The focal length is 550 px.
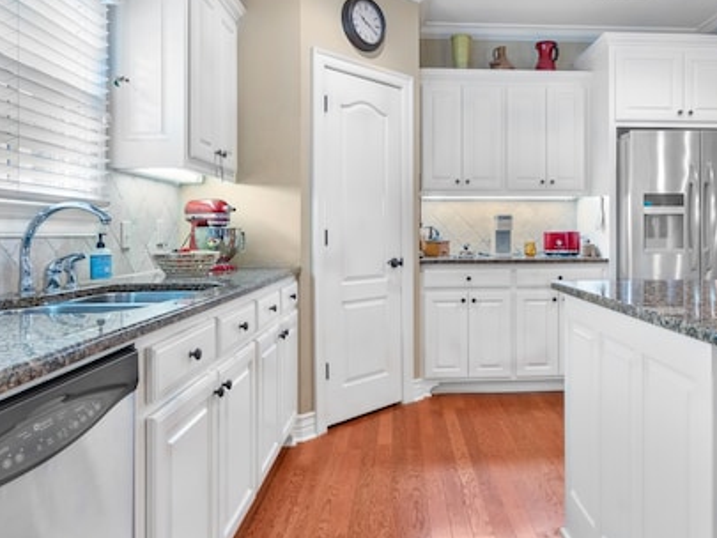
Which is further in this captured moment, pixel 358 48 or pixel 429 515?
pixel 358 48

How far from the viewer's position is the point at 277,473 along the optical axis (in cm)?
268

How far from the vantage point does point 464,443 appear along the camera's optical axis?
294 cm

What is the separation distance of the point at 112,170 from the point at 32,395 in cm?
169

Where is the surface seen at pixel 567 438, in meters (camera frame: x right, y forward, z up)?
(0.76, 1.94, -0.61)

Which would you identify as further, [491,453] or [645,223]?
[645,223]

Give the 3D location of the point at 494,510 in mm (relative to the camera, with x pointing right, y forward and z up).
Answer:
(553, 2209, -963)

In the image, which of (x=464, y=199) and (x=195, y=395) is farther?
(x=464, y=199)

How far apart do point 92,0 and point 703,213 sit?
3561 mm

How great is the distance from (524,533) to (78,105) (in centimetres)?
228

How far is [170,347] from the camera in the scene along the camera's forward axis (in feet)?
4.67

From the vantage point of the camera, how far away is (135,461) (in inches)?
50.0

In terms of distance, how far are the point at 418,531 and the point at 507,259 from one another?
6.83 feet

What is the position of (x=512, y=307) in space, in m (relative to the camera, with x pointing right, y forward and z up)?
(1.08, 3.75, -0.26)

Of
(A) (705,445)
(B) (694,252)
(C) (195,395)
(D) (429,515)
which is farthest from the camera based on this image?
(B) (694,252)

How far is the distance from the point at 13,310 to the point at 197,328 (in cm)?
50

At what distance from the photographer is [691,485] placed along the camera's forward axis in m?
1.09

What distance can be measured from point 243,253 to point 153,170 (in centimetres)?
68

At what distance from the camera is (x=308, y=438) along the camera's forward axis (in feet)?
10.1

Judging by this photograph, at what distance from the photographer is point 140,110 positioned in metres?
2.34

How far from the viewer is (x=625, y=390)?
1426 mm

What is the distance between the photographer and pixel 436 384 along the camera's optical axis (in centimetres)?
387

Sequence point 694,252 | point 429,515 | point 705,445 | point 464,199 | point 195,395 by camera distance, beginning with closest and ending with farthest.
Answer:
point 705,445 → point 195,395 → point 429,515 → point 694,252 → point 464,199
